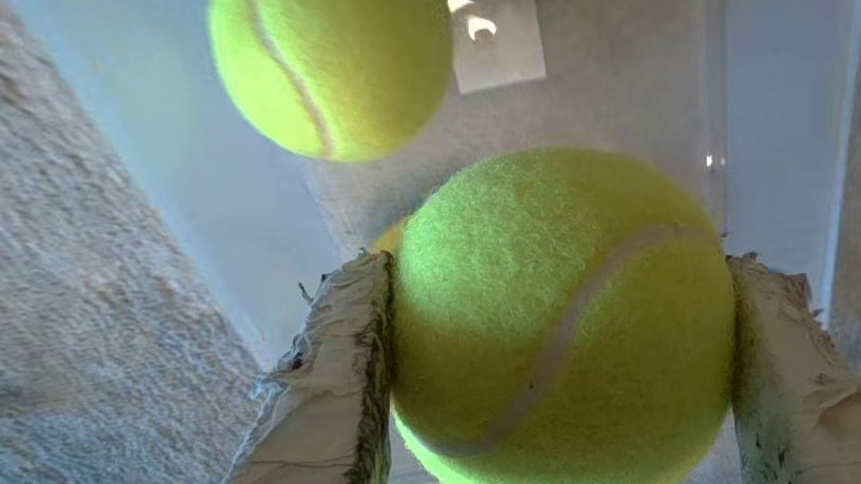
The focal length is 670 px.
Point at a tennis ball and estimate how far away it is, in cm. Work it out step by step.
Position in the image: (327, 7)
Endpoints: (212, 49), (450, 49)
Size in the image = 450 - 212 = 238 px
Physical size: about 6.1 cm
Distance from the camera = focal length * physical size / size in the image = 670 * 6.1 / 238 = 17.2 cm
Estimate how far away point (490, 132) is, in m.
0.244
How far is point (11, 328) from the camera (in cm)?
29.8
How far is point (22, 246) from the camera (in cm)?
26.9
